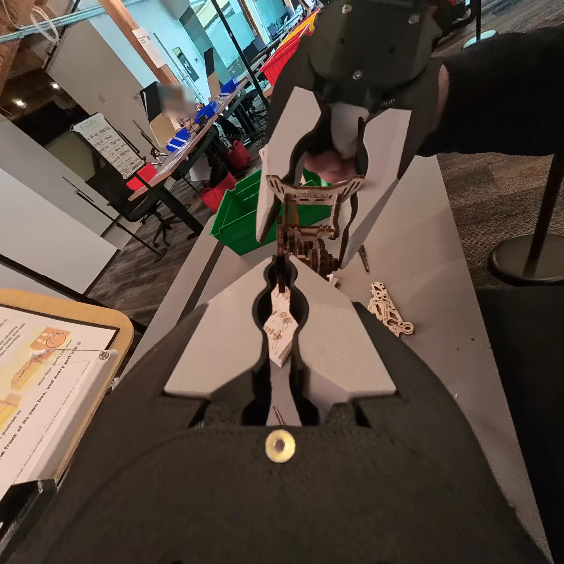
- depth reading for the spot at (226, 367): 6.9 cm
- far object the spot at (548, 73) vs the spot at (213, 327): the spot at (548, 73)
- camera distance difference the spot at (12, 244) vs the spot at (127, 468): 322.0 cm
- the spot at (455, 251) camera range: 33.1 cm
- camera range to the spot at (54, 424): 28.0 cm
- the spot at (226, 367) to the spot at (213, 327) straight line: 1.8 cm
